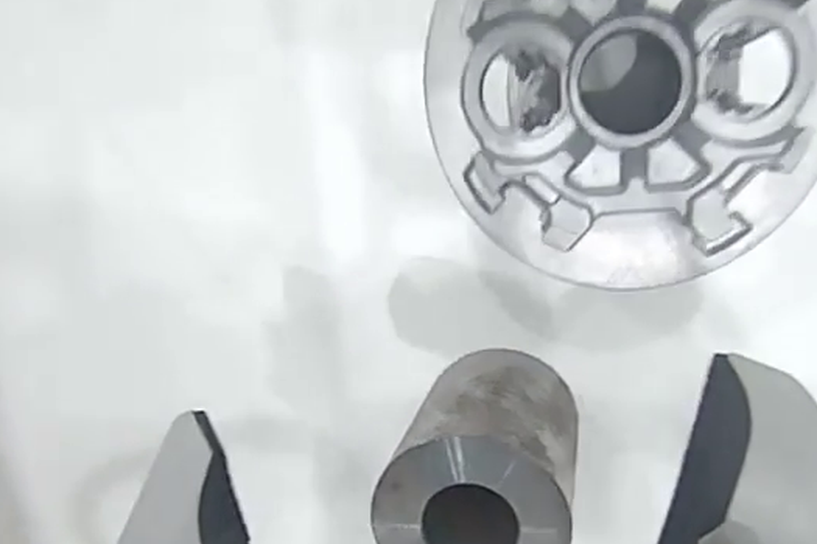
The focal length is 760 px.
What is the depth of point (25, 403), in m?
0.203
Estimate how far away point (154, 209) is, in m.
0.177
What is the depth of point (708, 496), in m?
0.095
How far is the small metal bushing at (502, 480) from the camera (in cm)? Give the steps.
True size ~ 3.5 cm
Opposite edges: (383, 473), (571, 484)
Apparent size = sqrt((571 - 383)**2 + (484 - 473)**2) = 188 px
Depth = focal length * true size / apparent size = 760 * 3.5 / 188 = 14.1 cm
